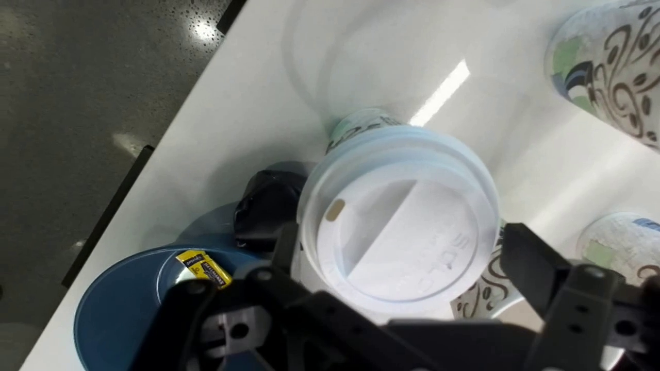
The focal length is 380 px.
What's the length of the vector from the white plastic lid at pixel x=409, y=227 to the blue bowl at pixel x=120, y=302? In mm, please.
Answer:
229
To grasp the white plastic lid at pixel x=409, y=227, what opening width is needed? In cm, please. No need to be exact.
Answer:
7
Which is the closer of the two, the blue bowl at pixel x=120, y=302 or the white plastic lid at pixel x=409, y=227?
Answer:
white plastic lid
